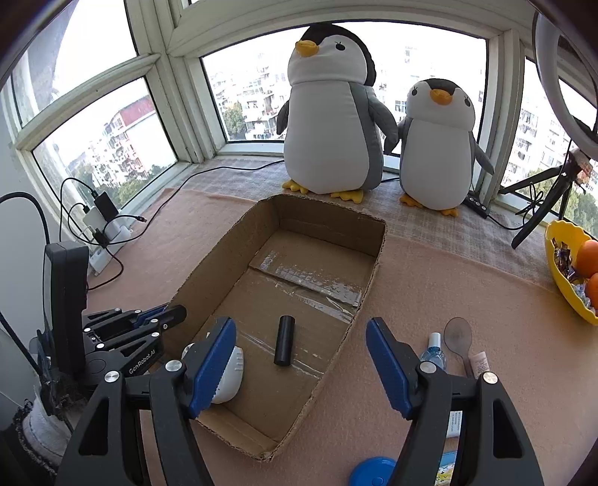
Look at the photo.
Weighing the open cardboard box at (325, 213) against the tube at (478, 365) for camera distance, the nearer is the tube.
The surface at (119, 303) sits 305 millimetres from the camera.
The surface at (309, 277) lies at roughly 279 millimetres from the camera.
